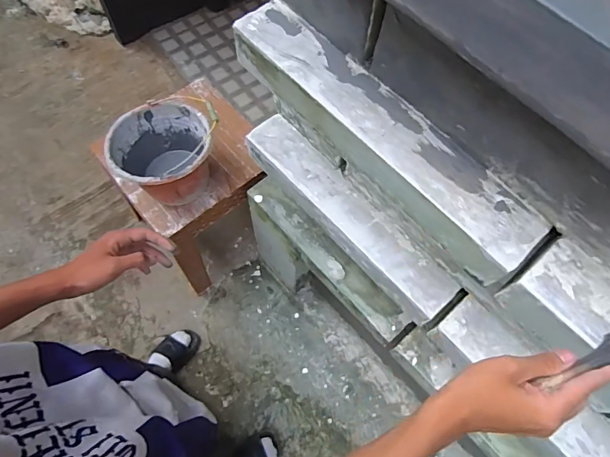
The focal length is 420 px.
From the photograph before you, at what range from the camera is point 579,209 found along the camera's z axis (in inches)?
18.91

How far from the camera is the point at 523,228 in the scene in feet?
1.72

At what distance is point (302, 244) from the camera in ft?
3.64

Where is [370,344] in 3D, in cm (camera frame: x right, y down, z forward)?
(23.3, 41.4, 150.0)

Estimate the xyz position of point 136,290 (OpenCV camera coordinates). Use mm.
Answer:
(-648, 241, 1621)

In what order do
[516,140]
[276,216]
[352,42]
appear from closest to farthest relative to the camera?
[516,140] < [352,42] < [276,216]

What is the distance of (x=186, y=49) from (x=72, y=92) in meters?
0.58

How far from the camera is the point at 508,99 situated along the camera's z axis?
455mm

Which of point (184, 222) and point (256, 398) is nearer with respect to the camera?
point (184, 222)

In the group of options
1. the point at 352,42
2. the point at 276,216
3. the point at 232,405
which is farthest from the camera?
the point at 232,405

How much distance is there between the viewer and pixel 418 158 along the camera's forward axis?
56.1cm

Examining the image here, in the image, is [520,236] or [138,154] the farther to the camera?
[138,154]

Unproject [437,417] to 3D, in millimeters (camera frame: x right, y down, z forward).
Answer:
(123, 176, 390)

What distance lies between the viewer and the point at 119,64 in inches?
80.18

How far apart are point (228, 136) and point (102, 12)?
4.846 ft

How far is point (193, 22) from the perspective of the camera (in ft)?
7.15

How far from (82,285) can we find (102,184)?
1.42 metres

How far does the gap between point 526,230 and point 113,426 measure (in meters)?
0.51

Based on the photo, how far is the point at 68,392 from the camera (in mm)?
425

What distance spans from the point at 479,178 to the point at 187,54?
1913 mm

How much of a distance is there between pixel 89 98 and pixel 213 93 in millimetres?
881

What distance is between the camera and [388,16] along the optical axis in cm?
52.0

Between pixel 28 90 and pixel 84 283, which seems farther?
pixel 28 90
